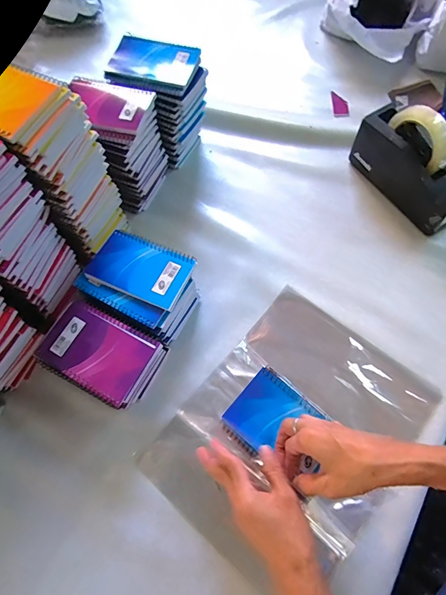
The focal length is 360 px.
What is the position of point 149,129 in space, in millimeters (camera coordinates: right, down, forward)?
(-114, -260, 556)

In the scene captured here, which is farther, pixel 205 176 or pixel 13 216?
pixel 205 176

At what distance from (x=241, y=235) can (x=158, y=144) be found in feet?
0.67

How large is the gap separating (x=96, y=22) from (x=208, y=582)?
1104 millimetres

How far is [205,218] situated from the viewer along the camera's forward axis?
0.62 meters

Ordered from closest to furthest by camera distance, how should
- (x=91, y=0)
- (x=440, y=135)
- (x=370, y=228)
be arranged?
(x=440, y=135)
(x=370, y=228)
(x=91, y=0)

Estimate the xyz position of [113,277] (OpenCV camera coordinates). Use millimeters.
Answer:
(-148, -27, 486)

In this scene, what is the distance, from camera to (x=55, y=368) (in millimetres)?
442

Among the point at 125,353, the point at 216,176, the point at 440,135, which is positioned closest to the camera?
the point at 125,353

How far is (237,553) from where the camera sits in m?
0.42

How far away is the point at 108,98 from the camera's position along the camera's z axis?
513 millimetres

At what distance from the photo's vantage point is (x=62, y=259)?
51.8cm

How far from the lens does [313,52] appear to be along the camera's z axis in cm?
81.0

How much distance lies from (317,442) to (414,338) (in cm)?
27.8

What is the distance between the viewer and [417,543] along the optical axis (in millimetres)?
557

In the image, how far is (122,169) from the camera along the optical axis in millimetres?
546

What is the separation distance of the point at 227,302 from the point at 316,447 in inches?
10.61

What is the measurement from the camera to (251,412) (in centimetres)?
42.4

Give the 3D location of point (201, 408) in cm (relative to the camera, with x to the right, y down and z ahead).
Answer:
(-2.9, 14.9, 48.4)

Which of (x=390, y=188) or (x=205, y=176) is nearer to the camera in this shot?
(x=390, y=188)

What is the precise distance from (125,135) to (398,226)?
45.5 centimetres

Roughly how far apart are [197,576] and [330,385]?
0.922ft

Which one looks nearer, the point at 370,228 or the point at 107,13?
the point at 370,228
